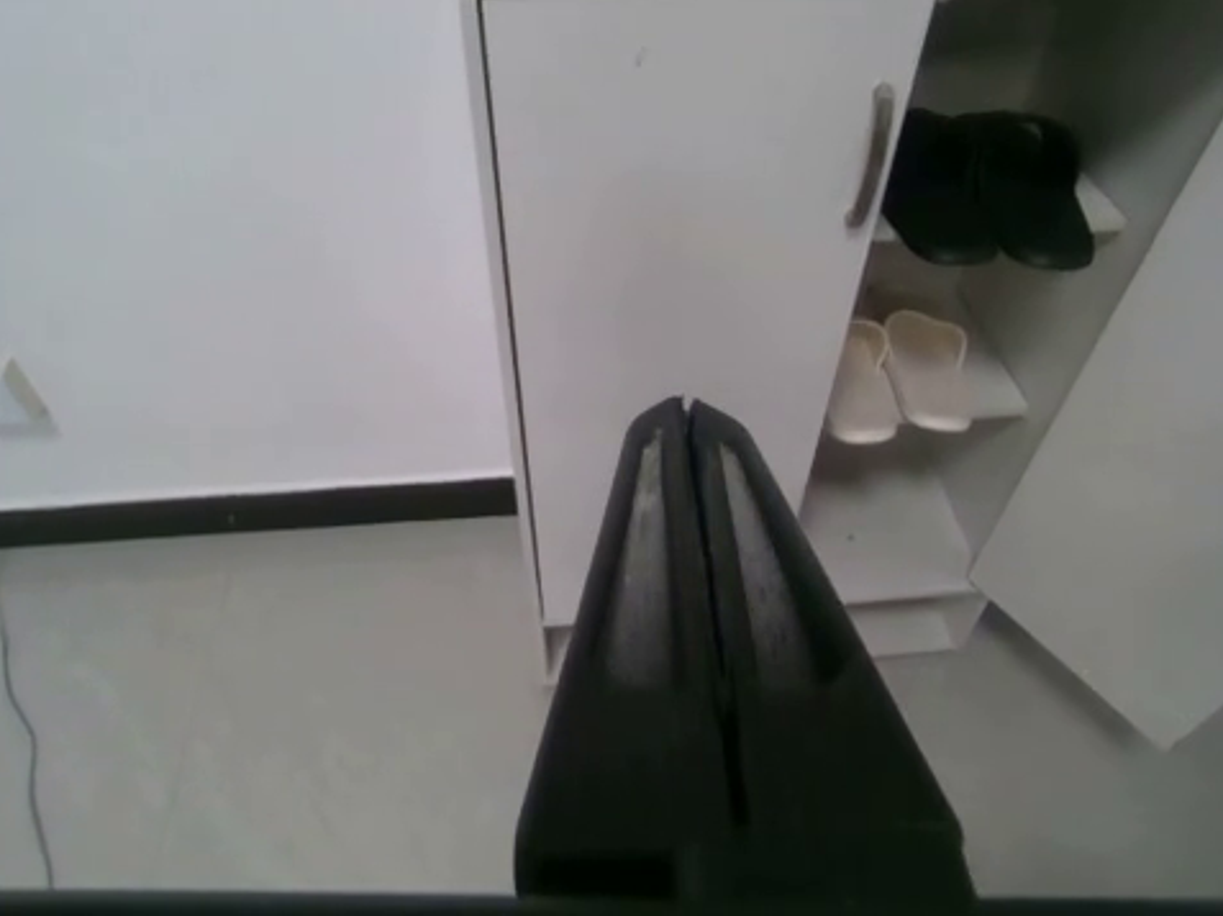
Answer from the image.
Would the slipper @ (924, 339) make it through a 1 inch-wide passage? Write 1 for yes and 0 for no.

0

